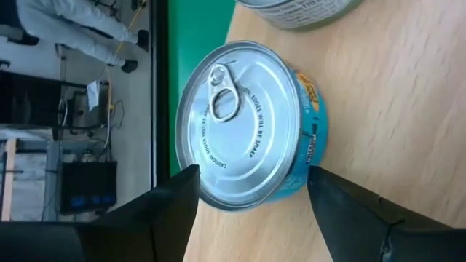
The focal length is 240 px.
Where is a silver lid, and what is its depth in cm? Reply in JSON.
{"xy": [238, 133], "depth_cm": 11.3}
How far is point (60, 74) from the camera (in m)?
2.982
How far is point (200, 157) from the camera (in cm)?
13.0
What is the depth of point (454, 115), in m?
0.087
